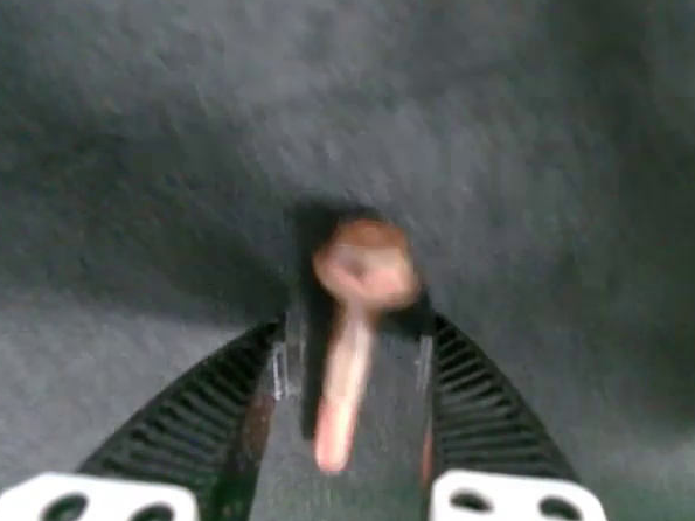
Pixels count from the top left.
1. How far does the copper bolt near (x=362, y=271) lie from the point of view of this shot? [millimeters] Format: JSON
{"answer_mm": 108}
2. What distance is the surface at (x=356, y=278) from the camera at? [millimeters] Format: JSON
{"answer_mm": 109}
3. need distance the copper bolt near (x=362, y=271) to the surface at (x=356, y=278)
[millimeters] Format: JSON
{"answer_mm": 2}
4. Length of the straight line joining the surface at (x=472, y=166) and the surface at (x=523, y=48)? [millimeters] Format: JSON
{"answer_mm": 23}
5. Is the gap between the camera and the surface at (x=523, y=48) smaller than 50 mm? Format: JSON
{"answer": false}
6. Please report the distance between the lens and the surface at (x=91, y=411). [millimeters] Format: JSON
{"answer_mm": 142}
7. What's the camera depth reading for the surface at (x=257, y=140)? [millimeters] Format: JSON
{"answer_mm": 105}
